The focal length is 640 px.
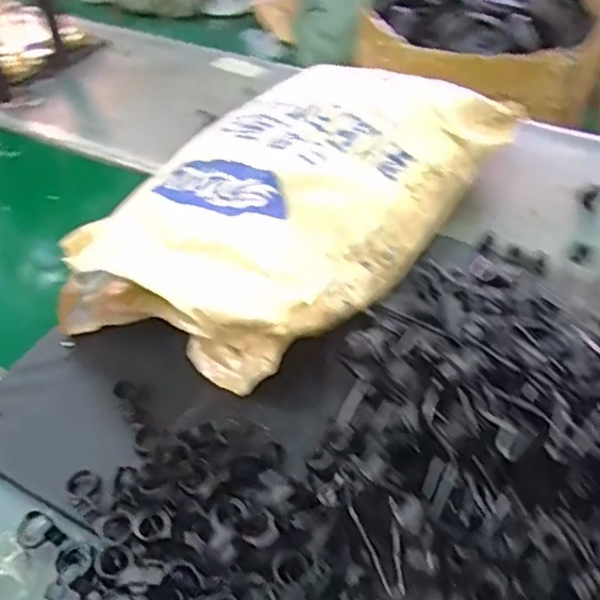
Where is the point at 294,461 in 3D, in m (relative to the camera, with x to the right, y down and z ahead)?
(-0.008, 0.210, 0.839)

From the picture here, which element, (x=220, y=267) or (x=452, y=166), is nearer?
(x=220, y=267)

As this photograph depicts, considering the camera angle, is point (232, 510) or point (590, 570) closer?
point (590, 570)

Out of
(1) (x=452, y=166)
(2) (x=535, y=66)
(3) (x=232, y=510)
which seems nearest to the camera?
(3) (x=232, y=510)

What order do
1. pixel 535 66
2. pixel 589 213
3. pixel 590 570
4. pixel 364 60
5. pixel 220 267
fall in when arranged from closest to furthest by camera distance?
pixel 590 570 < pixel 220 267 < pixel 589 213 < pixel 535 66 < pixel 364 60

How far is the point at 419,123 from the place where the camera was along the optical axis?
1233 mm

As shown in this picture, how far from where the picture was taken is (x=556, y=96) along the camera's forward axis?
1.55 metres

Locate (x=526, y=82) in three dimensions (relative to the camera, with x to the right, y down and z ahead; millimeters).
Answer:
(532, -512, 1514)

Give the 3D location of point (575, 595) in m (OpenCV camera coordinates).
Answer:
(0.279, 0.299, 0.651)

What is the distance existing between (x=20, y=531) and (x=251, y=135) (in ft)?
2.09

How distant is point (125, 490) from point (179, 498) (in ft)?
0.22

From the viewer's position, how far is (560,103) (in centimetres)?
155.2

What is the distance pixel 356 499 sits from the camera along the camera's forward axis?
70.7 cm

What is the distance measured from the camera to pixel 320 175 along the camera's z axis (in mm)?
956

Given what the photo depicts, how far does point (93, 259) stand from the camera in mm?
1001

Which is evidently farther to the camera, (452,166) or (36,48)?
(36,48)

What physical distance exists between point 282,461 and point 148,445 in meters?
0.17

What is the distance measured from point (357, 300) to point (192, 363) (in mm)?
261

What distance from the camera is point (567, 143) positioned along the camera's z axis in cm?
131.3

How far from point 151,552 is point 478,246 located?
2.354 ft

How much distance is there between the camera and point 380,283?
3.040 feet

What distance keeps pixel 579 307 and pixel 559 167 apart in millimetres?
448

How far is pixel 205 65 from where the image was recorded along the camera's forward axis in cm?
153.8
